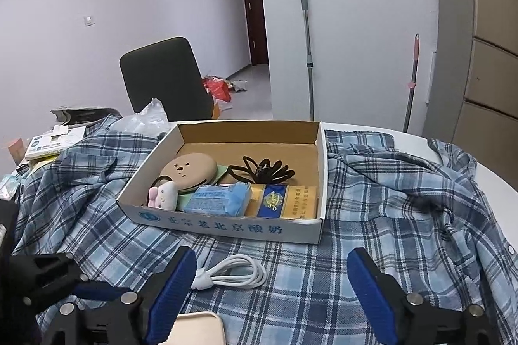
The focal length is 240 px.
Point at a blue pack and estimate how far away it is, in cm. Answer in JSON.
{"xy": [220, 199], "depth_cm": 23.3}
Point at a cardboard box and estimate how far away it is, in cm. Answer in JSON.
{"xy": [232, 229], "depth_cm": 23.7}
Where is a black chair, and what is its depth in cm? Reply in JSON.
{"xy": [161, 78], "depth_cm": 93.4}
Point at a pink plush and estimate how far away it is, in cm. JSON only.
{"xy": [163, 197], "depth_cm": 25.5}
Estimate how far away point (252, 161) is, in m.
0.313
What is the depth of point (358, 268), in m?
0.099
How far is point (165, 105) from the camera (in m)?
1.034
